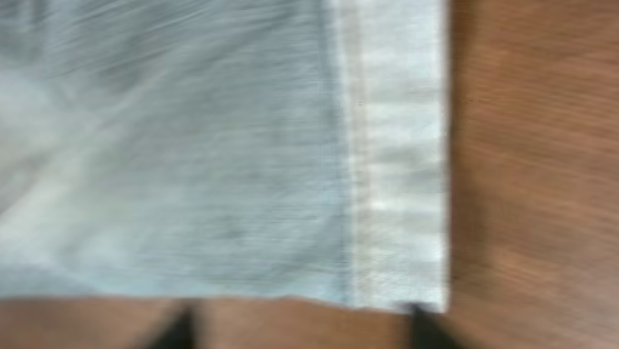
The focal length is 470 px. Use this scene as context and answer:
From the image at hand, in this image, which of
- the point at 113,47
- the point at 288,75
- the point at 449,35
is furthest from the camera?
the point at 113,47

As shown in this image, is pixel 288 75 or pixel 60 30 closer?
pixel 288 75

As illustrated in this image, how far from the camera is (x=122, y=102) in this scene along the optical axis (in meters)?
0.198

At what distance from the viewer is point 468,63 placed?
0.476 ft

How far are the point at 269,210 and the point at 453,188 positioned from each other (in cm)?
7.5

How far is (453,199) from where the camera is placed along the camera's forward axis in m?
0.165

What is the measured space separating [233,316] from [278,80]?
12.0 cm

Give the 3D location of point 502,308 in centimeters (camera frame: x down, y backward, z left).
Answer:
(5.0, -17.5, -7.2)

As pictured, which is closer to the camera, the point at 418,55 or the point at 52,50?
the point at 418,55

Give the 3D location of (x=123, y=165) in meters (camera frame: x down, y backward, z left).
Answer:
(-0.004, -0.212, 0.085)

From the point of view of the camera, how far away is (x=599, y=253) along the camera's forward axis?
0.508 feet

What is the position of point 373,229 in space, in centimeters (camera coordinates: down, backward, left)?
(2.1, -18.1, -2.5)

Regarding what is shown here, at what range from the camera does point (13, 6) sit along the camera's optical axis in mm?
198

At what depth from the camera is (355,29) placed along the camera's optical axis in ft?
0.501

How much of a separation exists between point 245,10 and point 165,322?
16.7 cm

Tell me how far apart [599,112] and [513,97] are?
0.98 inches

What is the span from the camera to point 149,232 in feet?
0.732

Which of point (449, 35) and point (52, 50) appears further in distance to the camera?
point (52, 50)

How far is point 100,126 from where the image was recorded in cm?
20.8

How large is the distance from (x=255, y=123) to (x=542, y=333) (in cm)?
13.4

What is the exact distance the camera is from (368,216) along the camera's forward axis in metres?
0.179

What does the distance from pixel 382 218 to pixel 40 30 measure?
0.166 metres

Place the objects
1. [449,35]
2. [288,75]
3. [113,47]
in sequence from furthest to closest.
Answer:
[113,47]
[288,75]
[449,35]
